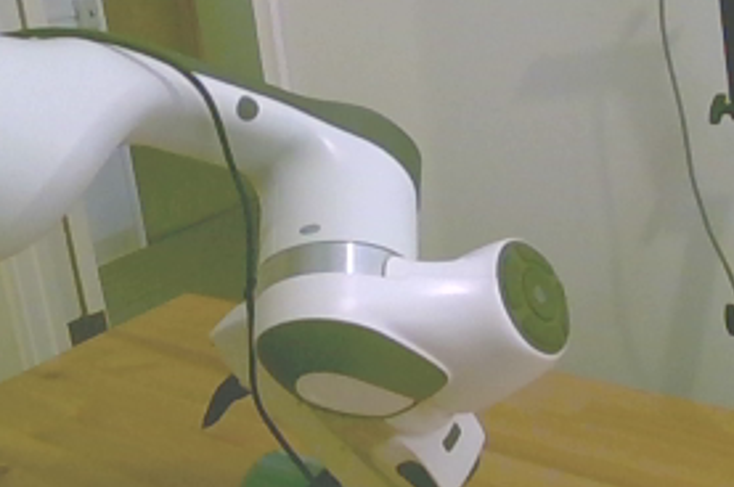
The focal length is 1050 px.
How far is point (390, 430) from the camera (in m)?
0.656
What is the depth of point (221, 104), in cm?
56.9
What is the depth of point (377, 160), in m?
0.611
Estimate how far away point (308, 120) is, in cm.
60.7
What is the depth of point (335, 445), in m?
0.736
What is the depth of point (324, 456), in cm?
74.9
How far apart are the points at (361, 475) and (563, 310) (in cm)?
22.4
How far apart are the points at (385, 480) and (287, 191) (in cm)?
24.7
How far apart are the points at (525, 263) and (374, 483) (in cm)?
23.4
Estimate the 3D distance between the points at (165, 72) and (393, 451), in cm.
29.1
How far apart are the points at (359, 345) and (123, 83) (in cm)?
18.2
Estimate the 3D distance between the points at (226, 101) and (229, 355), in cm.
24.2
